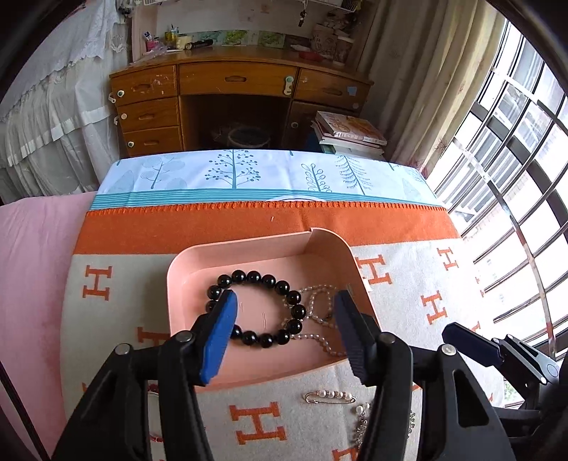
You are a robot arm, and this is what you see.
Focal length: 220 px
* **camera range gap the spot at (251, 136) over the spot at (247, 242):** 36.1in
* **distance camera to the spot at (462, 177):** 24.4in
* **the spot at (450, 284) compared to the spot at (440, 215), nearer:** the spot at (450, 284)
